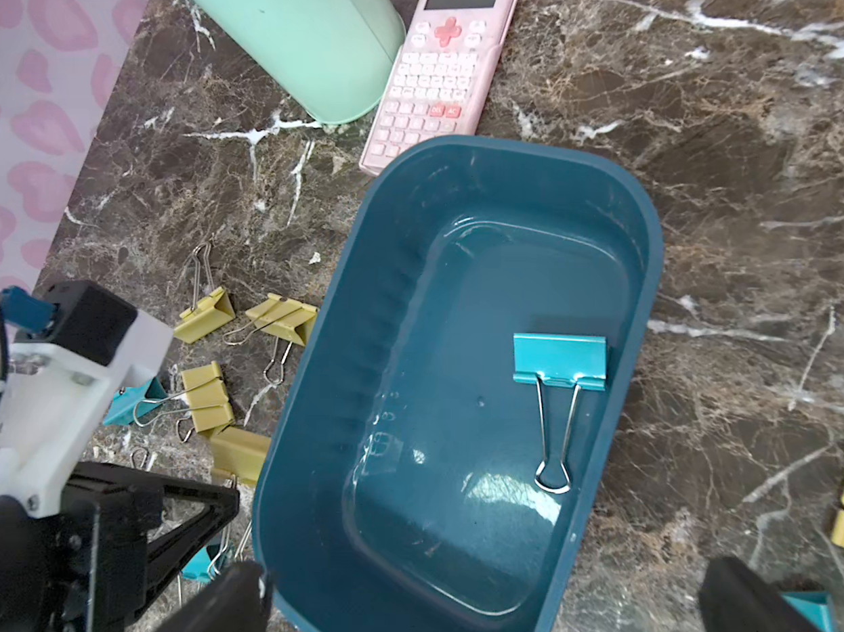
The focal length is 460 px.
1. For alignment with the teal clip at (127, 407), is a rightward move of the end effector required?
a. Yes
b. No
b
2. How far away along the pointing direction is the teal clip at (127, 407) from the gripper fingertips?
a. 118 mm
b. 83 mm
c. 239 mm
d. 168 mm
c
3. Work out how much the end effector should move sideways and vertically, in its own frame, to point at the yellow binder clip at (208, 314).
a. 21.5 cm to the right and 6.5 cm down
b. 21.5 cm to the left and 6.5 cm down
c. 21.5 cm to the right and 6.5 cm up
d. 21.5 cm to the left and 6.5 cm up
b
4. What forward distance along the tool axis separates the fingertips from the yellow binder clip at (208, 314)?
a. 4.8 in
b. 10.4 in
b
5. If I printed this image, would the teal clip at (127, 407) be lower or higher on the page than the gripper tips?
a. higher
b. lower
a
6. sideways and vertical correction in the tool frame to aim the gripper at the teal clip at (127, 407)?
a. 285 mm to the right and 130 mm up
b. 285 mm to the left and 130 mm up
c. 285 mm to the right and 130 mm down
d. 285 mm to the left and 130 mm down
d
